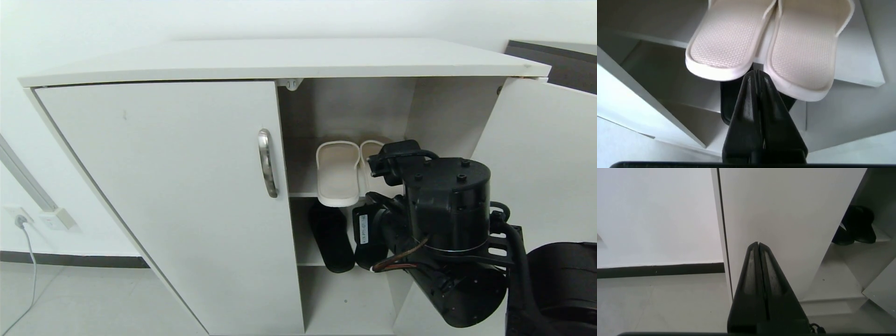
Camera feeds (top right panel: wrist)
Question: whats closer to the camera pixel (885,23) or pixel (867,26)
Answer: Pixel (885,23).

Question: Is pixel (885,23) more distant from the camera than 0.15 m? (yes/no)
Answer: Yes.

Question: Could you work out the distance between pixel (867,26) and pixel (885,23)?
Answer: 0.043 m.

